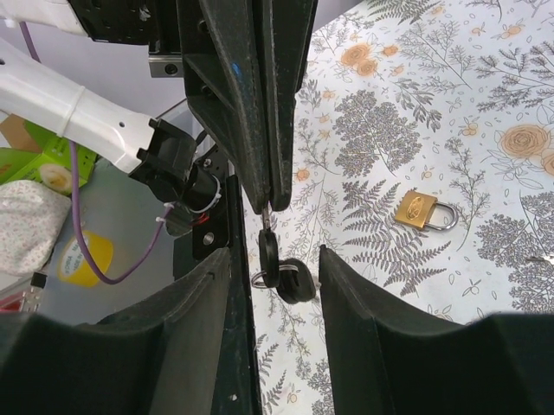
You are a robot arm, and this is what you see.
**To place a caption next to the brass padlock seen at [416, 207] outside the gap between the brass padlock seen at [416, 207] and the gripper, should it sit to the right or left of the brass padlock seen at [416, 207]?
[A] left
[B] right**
B

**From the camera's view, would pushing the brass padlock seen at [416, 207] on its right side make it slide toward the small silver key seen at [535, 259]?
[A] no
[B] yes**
A

